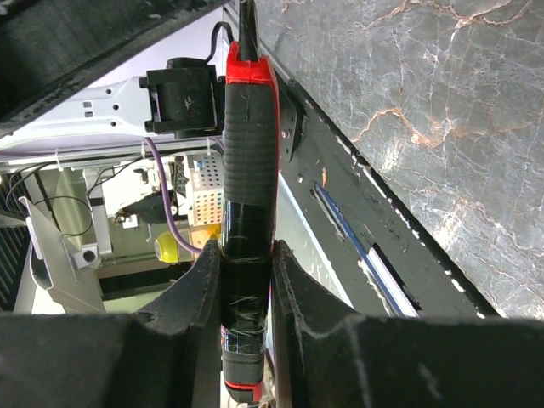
The point at (157, 307) — depth? Roughly is fine.
Answer:
8 cm
For this image, is the camera closer to the point at (249, 160) or not, when compared with the point at (326, 304)? Return a boolean.
Answer:
false
How far is the point at (249, 160) located from the point at (326, 304)? Roughly is fine.
Answer:
5 cm
Of the point at (223, 248) and the point at (89, 30), is the latter farther from the camera? Return a boolean.
Answer:
false
How far away from the viewer does the point at (271, 155) sit? Roughly is fine.
Answer:
11 cm
Checking: how far is the point at (8, 115) from my camera right now? Roughly is fine.
Answer:
10 cm
The point at (8, 115) and the point at (223, 248): distance? Roughly is fine.
Answer:
7 cm
